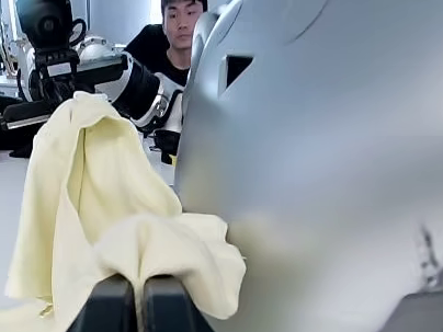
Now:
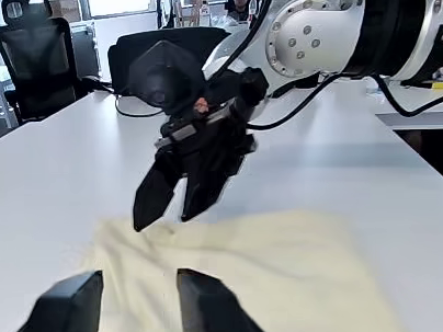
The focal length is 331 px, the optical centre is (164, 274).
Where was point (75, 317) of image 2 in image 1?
on the gripper
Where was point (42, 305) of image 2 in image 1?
on the gripper
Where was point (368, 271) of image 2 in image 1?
out of view
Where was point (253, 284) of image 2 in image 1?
out of view
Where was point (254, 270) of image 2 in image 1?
out of view
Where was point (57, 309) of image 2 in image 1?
on the gripper
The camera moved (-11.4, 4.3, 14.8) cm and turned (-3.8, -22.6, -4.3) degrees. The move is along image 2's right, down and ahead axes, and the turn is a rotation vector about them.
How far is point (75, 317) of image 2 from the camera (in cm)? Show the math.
In image 1: it moves with the camera, so can't triangulate
Depth: about 7.2 cm
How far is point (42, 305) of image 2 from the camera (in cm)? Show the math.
In image 1: it moves with the camera, so can't triangulate
Depth: about 7.3 cm
